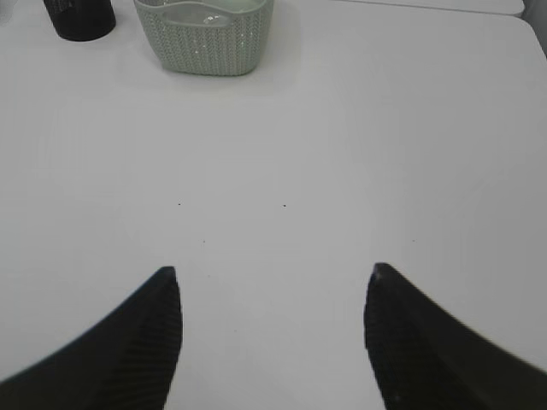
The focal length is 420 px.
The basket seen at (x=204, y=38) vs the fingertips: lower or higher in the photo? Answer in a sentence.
The basket seen at (x=204, y=38) is higher in the photo.
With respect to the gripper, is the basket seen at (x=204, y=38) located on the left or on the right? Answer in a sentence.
That's left.
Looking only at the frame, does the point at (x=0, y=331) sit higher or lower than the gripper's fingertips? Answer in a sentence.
In the frame, the point at (x=0, y=331) appears lower than the gripper's fingertips.
